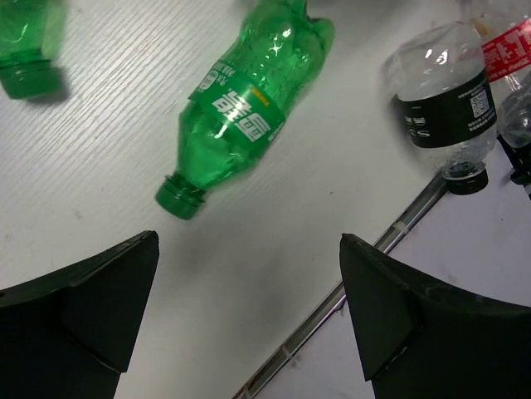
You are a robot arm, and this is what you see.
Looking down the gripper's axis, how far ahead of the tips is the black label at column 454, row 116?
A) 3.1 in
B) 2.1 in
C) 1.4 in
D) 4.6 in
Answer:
D) 4.6 in
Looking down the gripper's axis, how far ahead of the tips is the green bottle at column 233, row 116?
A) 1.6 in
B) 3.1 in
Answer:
B) 3.1 in
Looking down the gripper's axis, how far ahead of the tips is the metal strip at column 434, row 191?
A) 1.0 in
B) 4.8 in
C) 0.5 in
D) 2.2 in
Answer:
B) 4.8 in
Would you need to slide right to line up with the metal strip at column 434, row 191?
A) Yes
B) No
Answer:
A) Yes
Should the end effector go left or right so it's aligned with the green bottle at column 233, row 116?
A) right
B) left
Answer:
B) left
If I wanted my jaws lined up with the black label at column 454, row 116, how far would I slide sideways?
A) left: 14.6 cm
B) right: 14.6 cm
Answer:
B) right: 14.6 cm
